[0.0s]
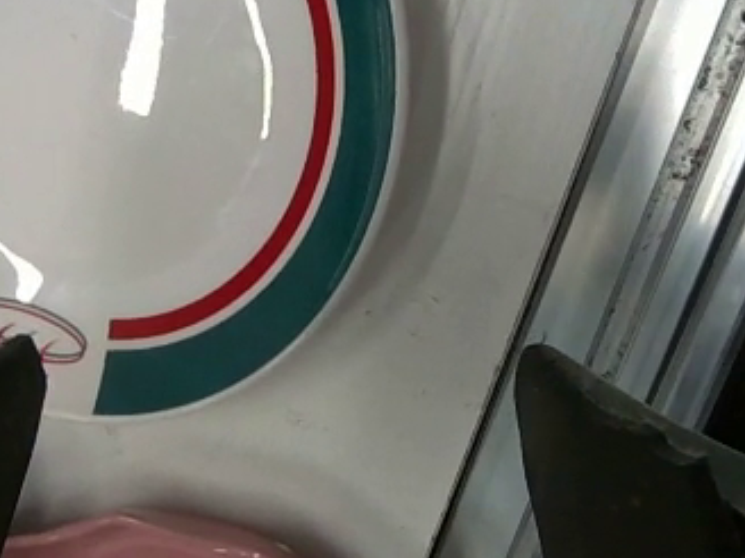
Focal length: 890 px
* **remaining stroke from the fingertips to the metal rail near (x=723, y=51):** 96 millimetres.
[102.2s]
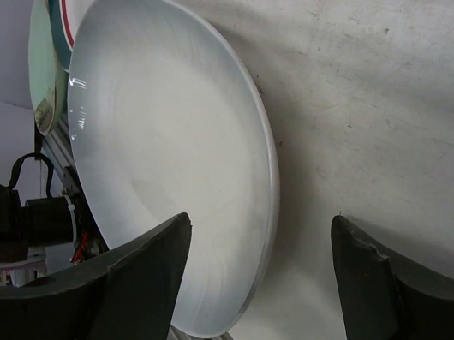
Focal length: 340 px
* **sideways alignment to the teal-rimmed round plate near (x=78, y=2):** Left: 223 millimetres.
